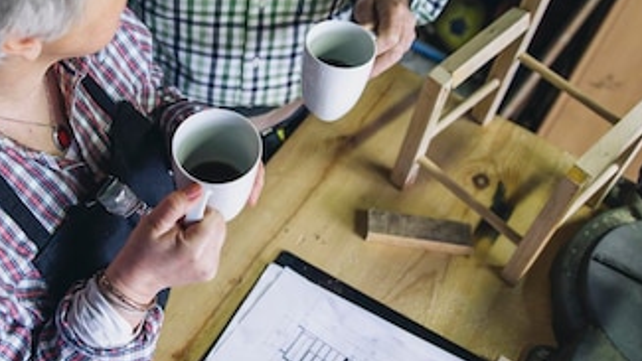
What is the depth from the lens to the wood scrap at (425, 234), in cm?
141.2
